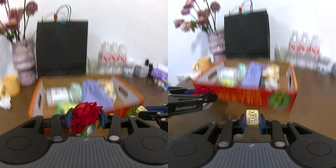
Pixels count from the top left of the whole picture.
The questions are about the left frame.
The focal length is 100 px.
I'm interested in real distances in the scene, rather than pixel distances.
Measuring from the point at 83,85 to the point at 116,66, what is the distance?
1.224 ft

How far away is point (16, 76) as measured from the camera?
1.312ft

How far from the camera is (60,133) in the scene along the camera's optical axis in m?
0.065

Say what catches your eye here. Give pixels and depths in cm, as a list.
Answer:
- purple pack (94, 94): 32.2 cm
- white bottle (58, 95): 32.1 cm
- orange box (35, 98): 25.6 cm
- yellow mug (11, 85): 35.3 cm
- black paper bag (62, 49): 43.9 cm

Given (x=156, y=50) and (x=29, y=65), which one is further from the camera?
(x=156, y=50)

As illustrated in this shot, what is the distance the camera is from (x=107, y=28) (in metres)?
0.539

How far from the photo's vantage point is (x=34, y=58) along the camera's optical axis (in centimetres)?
45.7

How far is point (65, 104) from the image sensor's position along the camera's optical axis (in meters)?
0.302

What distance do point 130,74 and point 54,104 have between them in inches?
22.88

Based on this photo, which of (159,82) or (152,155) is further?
(159,82)

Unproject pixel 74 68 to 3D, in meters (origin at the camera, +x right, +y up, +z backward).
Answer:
(-0.047, 0.080, -0.493)

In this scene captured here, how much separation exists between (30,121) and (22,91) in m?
0.414

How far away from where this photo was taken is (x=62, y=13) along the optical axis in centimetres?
44.6

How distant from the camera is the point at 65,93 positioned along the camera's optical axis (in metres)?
0.336

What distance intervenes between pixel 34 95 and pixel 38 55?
0.246 meters

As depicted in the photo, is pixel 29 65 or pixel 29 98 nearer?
pixel 29 98

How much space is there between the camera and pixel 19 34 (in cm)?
33.6

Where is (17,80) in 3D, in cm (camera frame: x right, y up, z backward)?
(-32.5, 2.1, -39.0)
